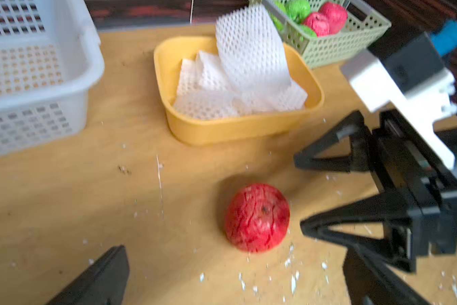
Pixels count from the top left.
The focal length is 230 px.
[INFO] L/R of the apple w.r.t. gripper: right
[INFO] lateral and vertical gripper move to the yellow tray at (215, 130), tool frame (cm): left 2.1, then down 5.0
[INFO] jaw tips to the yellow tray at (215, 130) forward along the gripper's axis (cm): 20.4
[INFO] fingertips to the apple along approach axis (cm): 10.2
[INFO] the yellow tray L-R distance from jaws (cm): left 2.1
